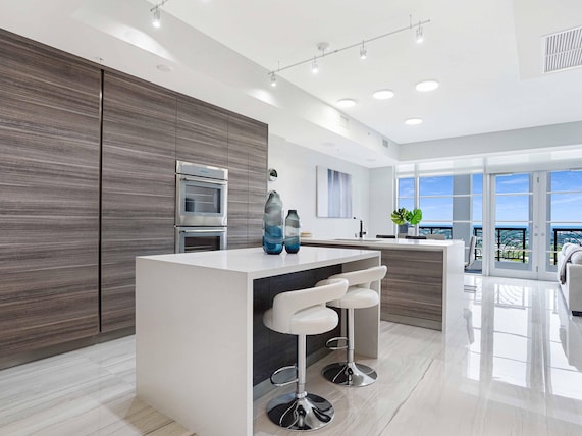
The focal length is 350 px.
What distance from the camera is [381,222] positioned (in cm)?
838

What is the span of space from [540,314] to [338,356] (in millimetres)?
2959

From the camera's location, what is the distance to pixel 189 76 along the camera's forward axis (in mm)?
3205

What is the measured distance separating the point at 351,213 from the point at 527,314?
4.06 m

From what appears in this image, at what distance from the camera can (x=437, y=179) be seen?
8338 mm

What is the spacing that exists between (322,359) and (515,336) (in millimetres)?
1997

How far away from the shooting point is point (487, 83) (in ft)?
14.0

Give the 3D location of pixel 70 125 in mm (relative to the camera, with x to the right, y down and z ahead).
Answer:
(-1759, -738, 2792)

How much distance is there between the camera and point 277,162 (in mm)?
5545

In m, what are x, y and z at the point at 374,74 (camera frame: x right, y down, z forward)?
(0.98, -1.68, 4.06)

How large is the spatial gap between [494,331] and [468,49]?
2.85 meters

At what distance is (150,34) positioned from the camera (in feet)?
9.05

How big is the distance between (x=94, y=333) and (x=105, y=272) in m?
0.52

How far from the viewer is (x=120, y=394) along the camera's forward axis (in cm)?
218

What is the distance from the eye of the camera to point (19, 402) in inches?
82.0

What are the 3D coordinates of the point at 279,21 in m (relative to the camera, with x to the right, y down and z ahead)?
(-0.10, -1.71, 3.03)

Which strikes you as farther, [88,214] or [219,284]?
[88,214]

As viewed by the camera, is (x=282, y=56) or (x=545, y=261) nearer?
(x=282, y=56)

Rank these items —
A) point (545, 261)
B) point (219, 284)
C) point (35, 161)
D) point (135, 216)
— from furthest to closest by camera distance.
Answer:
point (545, 261)
point (135, 216)
point (35, 161)
point (219, 284)

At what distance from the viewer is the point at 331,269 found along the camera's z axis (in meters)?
2.96

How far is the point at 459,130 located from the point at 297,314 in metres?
5.99

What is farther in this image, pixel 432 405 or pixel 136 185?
pixel 136 185

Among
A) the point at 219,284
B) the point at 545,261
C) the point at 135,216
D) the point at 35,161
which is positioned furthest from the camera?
the point at 545,261
